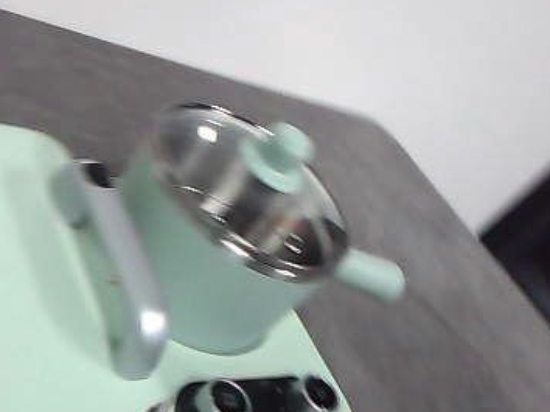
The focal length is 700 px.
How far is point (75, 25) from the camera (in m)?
0.815
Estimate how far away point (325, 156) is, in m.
0.948
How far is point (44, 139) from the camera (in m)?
0.481
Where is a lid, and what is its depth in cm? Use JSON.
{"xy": [241, 176], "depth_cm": 45.7}
